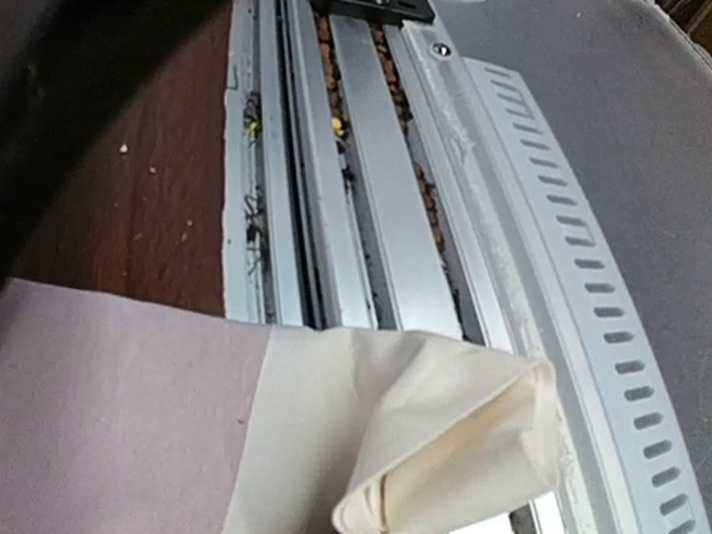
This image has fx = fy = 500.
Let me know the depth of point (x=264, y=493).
0.104 m
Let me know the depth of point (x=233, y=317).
0.134 m
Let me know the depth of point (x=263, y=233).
0.156 m
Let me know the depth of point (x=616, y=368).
0.163 m
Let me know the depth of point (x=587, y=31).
0.353 m
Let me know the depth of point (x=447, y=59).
0.238 m
